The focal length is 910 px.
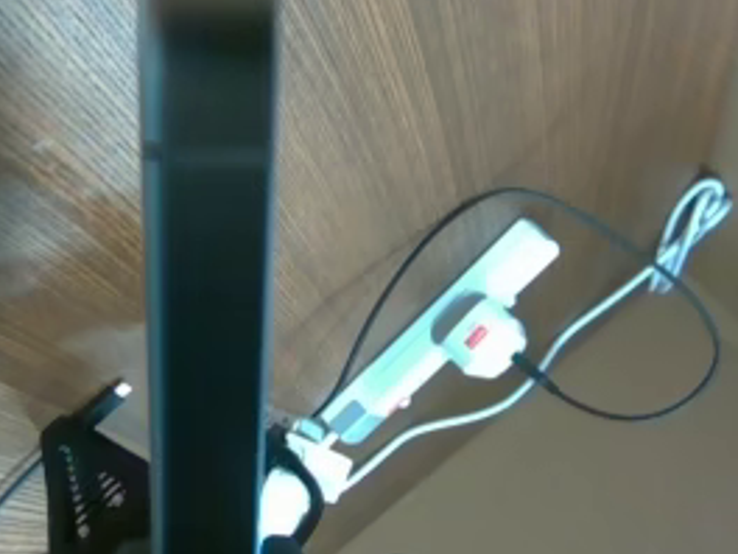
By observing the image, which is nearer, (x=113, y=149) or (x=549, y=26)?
(x=113, y=149)

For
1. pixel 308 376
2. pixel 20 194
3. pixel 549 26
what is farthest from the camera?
pixel 308 376

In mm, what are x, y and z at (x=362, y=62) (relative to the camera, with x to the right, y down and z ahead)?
(-4, -91, 389)

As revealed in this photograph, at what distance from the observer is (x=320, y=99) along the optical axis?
386 mm

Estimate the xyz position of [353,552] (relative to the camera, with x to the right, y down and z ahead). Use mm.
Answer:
(-22, 313, 1048)

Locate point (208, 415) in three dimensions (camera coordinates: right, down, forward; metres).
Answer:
(-0.012, 0.010, 0.065)

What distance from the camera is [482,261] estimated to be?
2.144 feet

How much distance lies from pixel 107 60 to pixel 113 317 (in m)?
0.145

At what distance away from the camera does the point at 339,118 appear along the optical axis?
0.407 meters

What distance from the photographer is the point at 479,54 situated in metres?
0.451

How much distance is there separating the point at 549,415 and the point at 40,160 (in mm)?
852

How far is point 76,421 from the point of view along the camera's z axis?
429mm

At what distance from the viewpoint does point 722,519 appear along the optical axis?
3.286ft

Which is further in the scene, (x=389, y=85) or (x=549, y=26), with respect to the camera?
(x=549, y=26)

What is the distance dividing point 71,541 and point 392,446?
493 mm

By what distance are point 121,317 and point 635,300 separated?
796mm

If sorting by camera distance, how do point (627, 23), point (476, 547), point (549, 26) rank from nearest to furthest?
point (549, 26) → point (627, 23) → point (476, 547)

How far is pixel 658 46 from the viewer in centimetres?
59.4

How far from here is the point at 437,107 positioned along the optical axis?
0.462m

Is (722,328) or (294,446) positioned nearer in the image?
(294,446)

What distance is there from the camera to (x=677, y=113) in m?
0.713

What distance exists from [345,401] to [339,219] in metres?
0.224

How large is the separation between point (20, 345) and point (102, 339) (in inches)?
1.79
